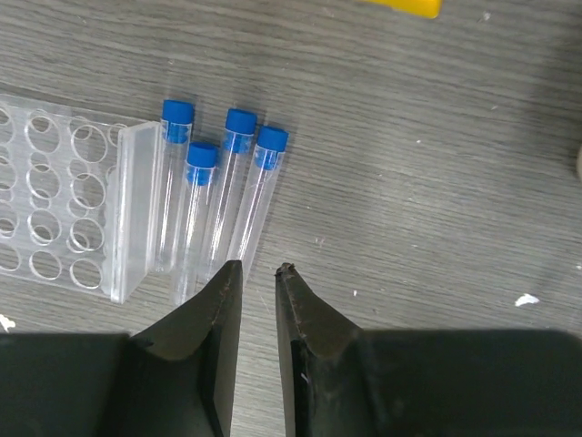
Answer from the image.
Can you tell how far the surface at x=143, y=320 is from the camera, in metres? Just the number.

0.210

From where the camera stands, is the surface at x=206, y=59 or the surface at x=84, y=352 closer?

surface at x=84, y=352

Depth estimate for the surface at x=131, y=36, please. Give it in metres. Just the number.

0.164

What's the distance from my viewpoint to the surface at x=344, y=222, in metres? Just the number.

0.188

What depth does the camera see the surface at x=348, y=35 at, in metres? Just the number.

0.162

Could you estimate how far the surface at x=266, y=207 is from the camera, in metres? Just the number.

0.186

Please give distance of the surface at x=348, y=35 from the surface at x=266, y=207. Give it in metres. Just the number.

0.081

